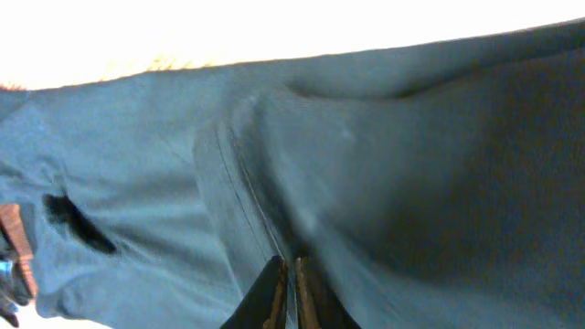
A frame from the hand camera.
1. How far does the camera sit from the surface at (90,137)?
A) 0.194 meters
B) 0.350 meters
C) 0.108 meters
A
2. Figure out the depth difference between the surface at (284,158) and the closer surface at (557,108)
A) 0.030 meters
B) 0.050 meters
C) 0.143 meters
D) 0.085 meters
B
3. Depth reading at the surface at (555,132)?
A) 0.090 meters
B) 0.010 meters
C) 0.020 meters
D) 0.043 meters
A
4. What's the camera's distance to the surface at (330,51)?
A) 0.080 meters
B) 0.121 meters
B
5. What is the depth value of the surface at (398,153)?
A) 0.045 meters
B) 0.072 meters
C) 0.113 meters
C
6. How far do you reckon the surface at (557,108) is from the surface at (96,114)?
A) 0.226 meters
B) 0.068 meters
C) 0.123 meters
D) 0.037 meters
A
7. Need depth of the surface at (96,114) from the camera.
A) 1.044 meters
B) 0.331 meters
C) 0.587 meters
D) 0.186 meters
D
